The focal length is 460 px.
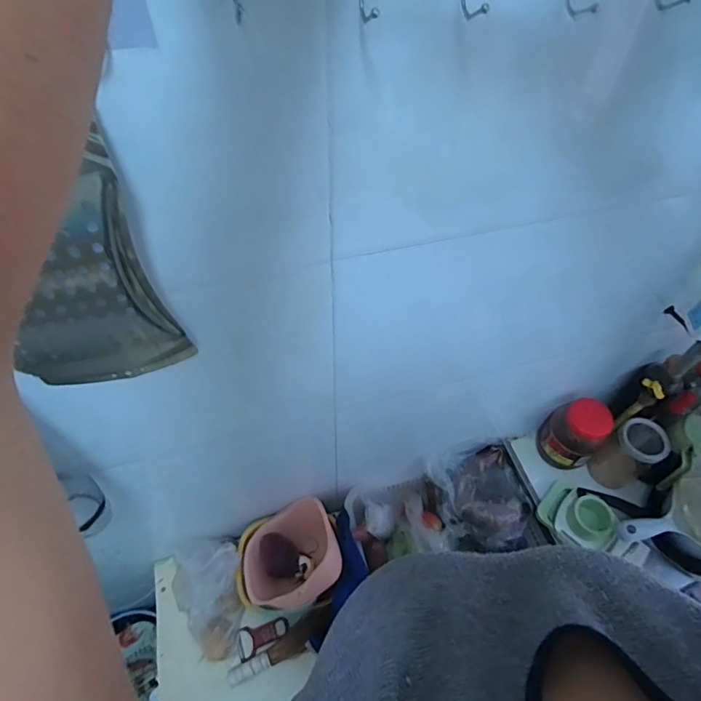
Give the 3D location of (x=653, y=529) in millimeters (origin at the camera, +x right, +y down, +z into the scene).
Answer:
(522, 309, 795)

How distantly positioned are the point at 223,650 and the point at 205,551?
207 mm

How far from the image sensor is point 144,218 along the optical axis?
0.351m

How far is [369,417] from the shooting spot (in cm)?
91.4

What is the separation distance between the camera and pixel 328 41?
0.972ft

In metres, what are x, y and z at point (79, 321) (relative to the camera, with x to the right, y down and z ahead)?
(-0.219, -0.024, 0.374)

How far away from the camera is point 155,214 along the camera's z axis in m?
0.352

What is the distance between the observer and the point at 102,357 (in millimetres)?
442

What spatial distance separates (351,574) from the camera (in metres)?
0.852

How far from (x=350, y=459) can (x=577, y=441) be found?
1.392 feet

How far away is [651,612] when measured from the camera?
230mm

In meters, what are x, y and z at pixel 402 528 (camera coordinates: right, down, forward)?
(0.099, 0.337, 0.875)

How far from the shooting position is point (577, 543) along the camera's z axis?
32.52 inches

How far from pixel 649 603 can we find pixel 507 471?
2.448ft

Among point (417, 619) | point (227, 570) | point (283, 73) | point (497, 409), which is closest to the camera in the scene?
point (417, 619)

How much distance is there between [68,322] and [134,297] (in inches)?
2.19

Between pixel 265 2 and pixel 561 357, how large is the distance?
78.9 cm

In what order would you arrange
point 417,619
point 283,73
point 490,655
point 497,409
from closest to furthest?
point 490,655, point 417,619, point 283,73, point 497,409

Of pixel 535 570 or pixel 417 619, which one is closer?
pixel 417 619

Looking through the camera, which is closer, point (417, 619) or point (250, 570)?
point (417, 619)

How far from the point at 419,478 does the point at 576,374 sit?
1.223 feet

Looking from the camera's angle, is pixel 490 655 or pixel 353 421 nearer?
pixel 490 655

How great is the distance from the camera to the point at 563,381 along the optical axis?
91.5 cm
